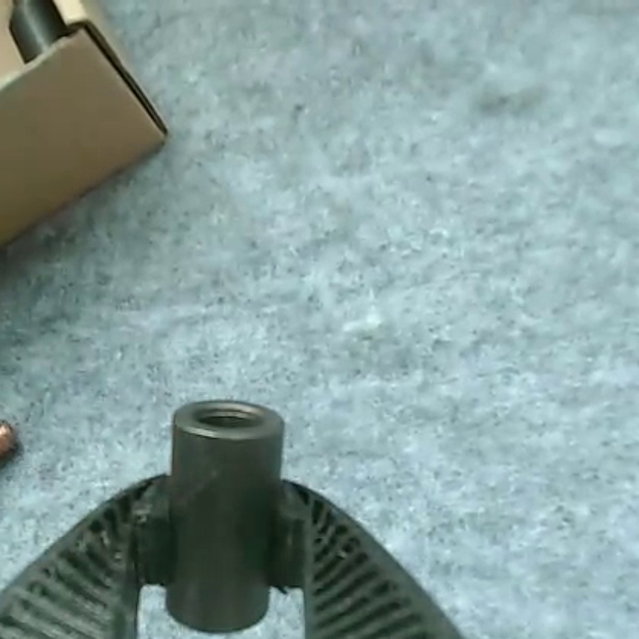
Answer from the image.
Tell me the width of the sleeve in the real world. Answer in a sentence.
I'd put it at 0.018m.
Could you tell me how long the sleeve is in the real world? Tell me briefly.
Roughly 0.039m at its longest.
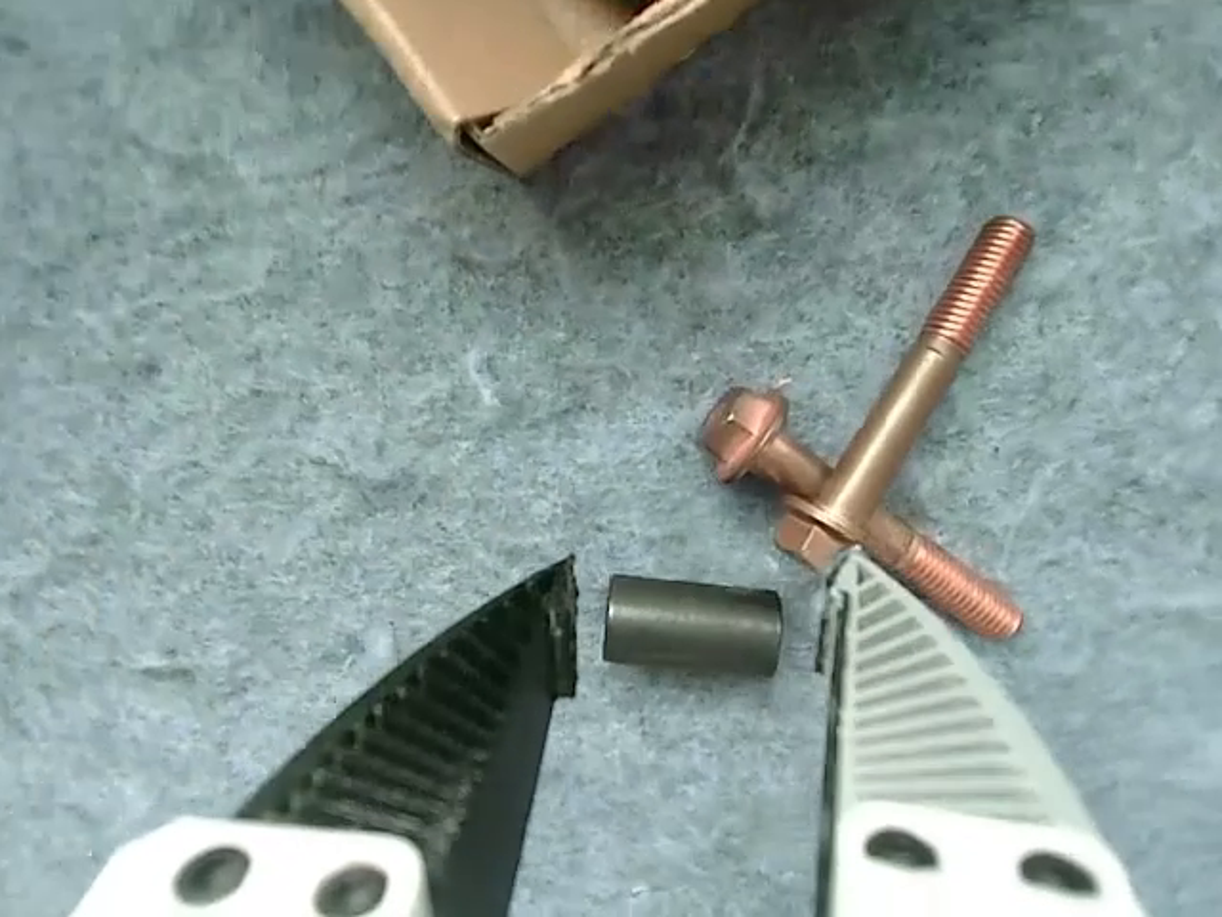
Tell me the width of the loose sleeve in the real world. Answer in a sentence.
I'd put it at 0.017m.
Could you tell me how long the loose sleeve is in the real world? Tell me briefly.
Roughly 0.034m at its longest.
